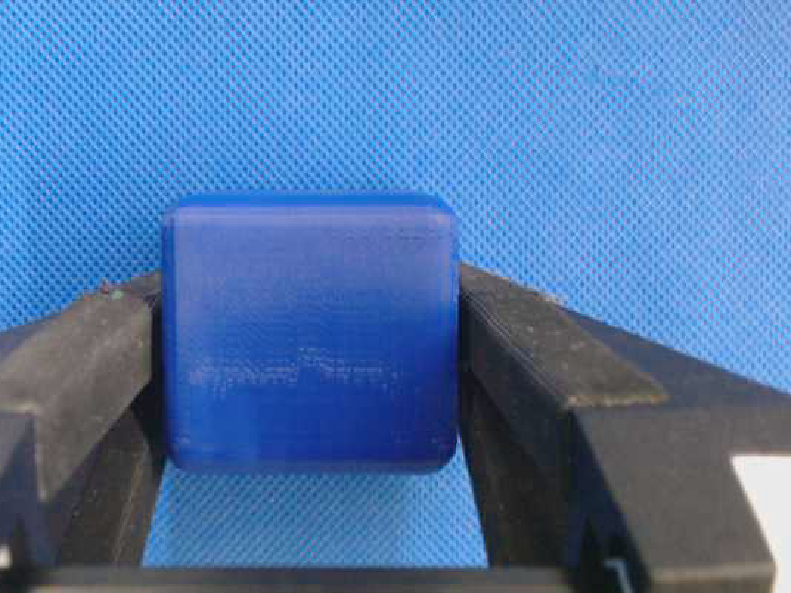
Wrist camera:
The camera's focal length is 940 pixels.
(1) Quick check: width of the blue block, in cm? No need to be exact. Answer in JSON.
Solution: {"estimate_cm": 4}
(2) Of the blue cloth seen at (567, 68) and the blue block, which one is farther from the camera? Answer in JSON.
Solution: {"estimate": "blue cloth"}
(3) Compute the norm of the vector from the blue cloth seen at (567, 68) to the blue block seen at (312, 304). (in cm) No need to be exact. Answer in JSON.
Solution: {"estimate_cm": 7}
